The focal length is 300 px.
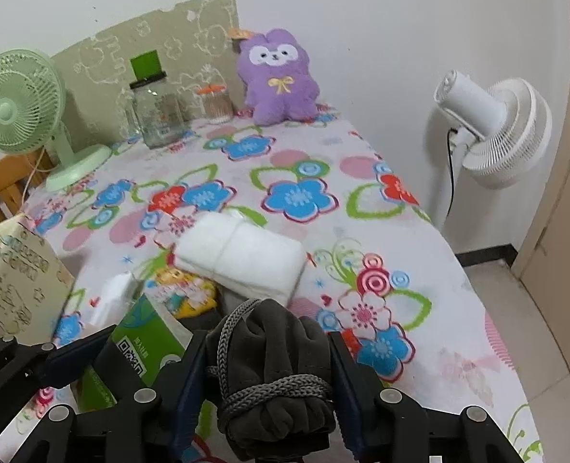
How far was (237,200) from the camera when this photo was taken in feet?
1.079

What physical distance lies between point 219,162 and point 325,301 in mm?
281

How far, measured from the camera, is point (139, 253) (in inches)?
10.96

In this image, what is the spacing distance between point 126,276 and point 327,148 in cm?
30.9

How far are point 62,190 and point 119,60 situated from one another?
12.24 inches

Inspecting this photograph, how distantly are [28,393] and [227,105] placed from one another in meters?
0.577

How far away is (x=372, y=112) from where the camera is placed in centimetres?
66.8

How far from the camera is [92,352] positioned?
11.5cm

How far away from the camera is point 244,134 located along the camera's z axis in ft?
1.606

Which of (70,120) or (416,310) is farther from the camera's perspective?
(70,120)

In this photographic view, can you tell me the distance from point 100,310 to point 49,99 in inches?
16.59

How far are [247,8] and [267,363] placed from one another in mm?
650

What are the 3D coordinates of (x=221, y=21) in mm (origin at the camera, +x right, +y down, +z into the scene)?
(-122, -444, 499)

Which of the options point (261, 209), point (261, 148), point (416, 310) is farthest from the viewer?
point (261, 148)

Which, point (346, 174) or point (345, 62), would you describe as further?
point (345, 62)

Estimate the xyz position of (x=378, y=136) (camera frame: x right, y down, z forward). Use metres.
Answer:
(0.241, -0.248, 0.710)

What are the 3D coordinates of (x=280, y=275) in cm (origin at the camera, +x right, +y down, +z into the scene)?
(-0.3, 3.0, 20.1)

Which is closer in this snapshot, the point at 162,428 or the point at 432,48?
the point at 162,428

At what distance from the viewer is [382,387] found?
0.263 feet

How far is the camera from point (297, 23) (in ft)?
1.704

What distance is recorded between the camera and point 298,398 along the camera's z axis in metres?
0.080

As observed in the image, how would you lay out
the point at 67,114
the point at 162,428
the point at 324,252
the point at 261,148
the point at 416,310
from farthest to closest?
the point at 67,114 → the point at 261,148 → the point at 324,252 → the point at 416,310 → the point at 162,428

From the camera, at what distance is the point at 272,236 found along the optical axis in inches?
8.96
